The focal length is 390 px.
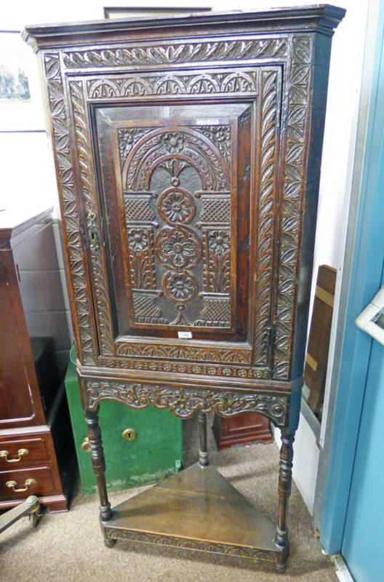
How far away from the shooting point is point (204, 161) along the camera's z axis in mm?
1024

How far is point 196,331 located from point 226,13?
2.65 feet

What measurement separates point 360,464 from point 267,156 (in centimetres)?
105

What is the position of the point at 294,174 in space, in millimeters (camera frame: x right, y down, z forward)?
(258, -293, 986)

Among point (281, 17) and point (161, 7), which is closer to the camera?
point (281, 17)

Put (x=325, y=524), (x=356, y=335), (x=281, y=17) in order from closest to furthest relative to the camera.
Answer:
(x=281, y=17)
(x=356, y=335)
(x=325, y=524)

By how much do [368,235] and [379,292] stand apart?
0.57 feet

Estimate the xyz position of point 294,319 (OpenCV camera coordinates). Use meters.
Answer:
(0.29, 0.08, 1.11)

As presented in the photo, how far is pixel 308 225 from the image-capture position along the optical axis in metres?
1.04

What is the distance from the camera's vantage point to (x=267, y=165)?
990 millimetres

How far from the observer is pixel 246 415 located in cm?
202

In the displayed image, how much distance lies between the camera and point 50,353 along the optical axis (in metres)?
1.78

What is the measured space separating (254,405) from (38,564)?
108 centimetres

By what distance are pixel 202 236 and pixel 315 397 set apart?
895mm

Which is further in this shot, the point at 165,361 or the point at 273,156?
the point at 165,361

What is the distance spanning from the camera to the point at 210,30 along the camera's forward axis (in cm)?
92

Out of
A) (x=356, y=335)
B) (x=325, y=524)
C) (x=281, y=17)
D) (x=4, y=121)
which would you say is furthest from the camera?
(x=4, y=121)

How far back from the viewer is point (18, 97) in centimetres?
176

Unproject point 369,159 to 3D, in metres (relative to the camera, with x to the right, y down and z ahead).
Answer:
(0.49, -0.36, 1.08)

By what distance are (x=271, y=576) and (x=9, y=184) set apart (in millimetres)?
2006

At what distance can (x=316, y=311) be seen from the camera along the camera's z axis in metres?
1.57

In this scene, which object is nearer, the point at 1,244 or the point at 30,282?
the point at 1,244

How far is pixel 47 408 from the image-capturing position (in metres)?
1.68
